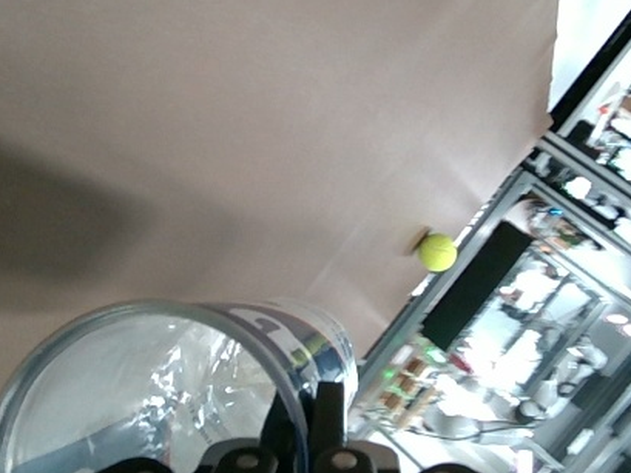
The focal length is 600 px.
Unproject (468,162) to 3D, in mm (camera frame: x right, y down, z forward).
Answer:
(249, -121, 957)

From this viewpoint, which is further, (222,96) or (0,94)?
(222,96)

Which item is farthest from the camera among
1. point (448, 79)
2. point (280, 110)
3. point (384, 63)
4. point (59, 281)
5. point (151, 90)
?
point (448, 79)

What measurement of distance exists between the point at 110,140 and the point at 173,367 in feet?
0.370

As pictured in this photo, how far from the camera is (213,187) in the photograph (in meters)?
0.374

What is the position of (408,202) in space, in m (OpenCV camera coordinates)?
(0.126, -0.047, 0.809)

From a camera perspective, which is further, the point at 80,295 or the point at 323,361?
the point at 80,295

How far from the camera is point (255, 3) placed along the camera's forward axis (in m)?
0.286

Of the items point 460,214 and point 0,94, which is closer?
point 0,94

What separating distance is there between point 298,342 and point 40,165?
0.146m

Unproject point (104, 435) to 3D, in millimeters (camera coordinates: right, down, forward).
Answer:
(-68, 65, 200)

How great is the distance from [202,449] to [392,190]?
0.519 m

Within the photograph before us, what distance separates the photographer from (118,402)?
0.674ft

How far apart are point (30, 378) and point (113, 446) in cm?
4.8

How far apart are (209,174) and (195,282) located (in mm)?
114

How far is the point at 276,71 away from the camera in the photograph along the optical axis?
341 millimetres

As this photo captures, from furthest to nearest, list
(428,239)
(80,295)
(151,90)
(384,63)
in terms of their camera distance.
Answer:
(428,239)
(384,63)
(80,295)
(151,90)

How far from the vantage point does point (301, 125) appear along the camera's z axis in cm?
41.1

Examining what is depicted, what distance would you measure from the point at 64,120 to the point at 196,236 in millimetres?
165

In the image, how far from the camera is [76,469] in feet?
0.618

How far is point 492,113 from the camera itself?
86.7 centimetres

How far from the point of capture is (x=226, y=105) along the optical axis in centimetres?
32.5

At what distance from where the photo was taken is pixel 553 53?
3.045 ft
